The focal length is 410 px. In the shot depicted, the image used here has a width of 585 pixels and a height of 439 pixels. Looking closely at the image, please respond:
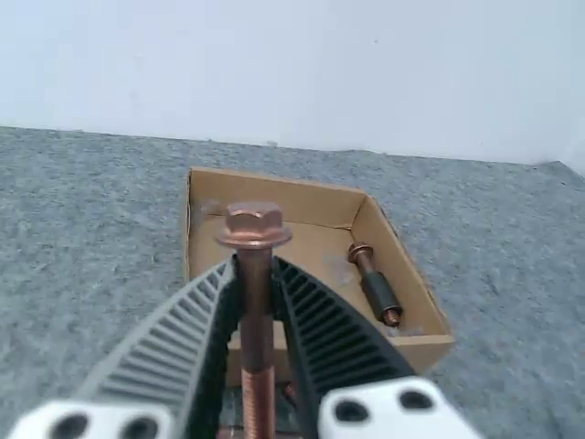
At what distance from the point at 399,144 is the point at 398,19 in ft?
0.657

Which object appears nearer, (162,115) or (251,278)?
(251,278)

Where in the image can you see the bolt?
[249, 320]

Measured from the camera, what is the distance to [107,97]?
1.708ft

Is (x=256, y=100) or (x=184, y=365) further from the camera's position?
(x=256, y=100)

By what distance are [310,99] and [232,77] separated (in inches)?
4.57

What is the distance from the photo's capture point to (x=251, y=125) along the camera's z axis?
1.950ft

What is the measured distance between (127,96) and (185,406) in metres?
0.521

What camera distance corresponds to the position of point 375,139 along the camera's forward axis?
664 millimetres

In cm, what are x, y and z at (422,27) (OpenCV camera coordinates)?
(18.5, -25.5, 55.9)

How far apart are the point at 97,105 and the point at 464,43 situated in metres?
0.507

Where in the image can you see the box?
[275,196]

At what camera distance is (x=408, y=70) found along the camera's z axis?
0.599m

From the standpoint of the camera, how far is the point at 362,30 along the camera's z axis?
0.543 m

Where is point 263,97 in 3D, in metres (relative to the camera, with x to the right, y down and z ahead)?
(-0.029, -0.166, 0.572)

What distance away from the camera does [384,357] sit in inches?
3.27

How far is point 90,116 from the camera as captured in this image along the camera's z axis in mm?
531

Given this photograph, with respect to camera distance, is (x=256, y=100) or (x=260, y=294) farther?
(x=256, y=100)

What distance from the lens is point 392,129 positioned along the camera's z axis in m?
0.659
